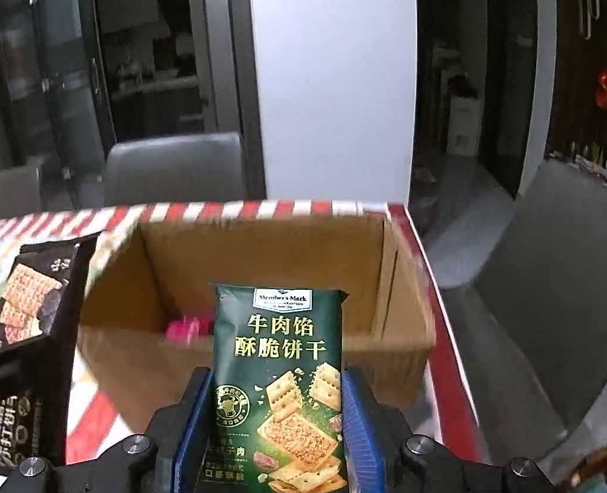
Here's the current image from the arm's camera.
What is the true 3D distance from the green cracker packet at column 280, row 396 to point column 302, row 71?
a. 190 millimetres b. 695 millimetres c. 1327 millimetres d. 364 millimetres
c.
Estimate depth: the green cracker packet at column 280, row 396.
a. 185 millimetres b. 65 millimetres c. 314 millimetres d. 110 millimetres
d.
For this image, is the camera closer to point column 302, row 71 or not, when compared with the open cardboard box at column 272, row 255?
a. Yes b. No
b.
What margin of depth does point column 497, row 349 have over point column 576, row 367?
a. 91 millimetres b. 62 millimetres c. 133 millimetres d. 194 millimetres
d.
